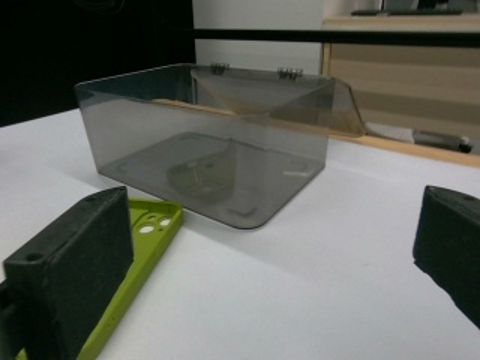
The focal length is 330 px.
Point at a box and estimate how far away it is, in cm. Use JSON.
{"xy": [213, 141], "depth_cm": 24.7}
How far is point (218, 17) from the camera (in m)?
1.586
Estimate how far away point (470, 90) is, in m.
1.183
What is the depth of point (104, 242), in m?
0.078
